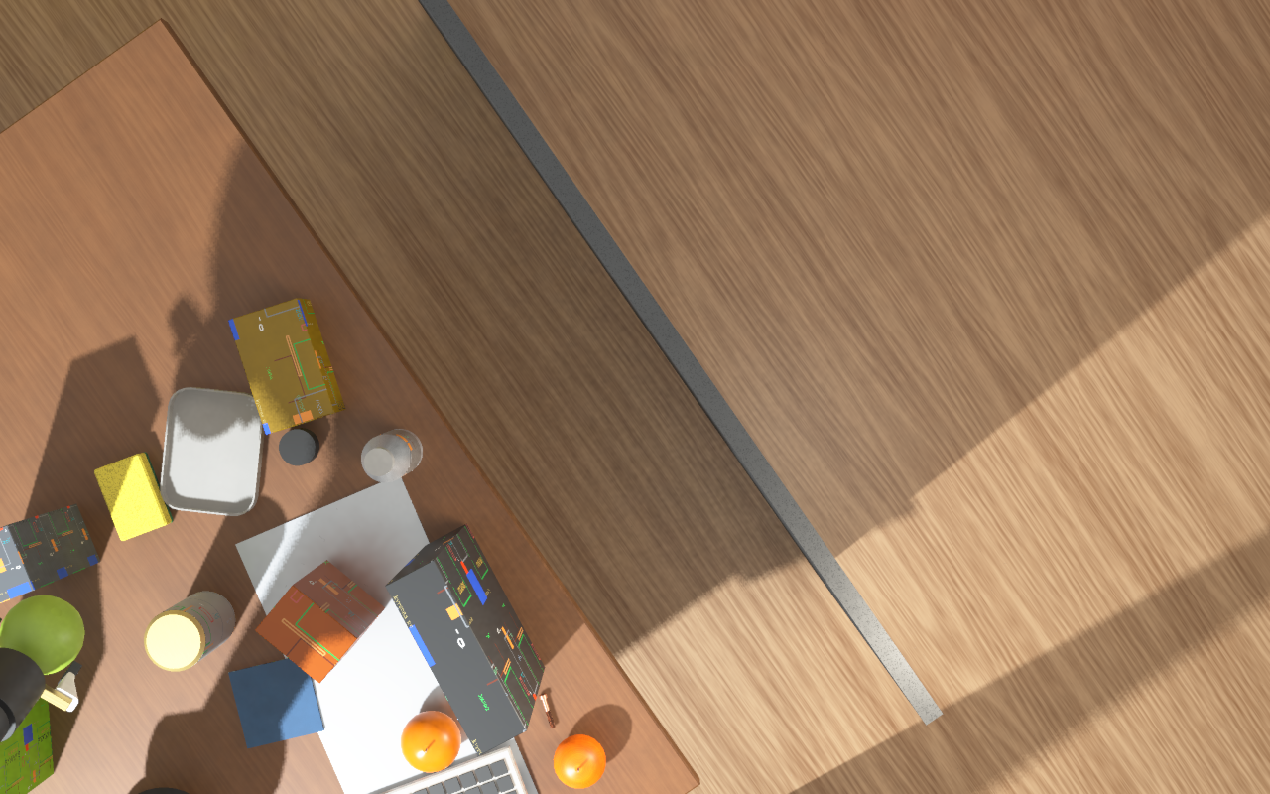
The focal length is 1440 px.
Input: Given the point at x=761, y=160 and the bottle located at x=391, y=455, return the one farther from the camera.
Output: point at x=761, y=160
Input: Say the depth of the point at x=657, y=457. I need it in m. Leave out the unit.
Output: 2.31
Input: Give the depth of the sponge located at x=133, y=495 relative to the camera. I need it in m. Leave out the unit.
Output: 1.62
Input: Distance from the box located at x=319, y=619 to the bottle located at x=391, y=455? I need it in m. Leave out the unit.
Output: 0.18
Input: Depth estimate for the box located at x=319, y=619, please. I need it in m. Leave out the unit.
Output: 1.49
